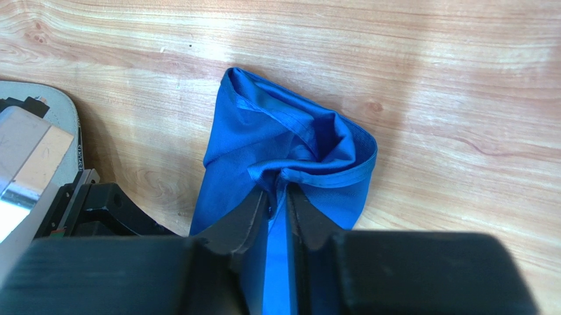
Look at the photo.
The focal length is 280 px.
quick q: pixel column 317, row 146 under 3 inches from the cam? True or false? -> False
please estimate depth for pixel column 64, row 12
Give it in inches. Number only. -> 8.6
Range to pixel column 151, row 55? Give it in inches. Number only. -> 7.9
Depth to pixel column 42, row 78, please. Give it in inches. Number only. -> 10.0
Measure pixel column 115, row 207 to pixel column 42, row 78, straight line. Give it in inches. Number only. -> 7.4
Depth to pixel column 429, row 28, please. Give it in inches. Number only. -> 5.3
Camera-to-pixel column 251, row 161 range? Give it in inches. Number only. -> 7.0
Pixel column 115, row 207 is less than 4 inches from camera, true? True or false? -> False
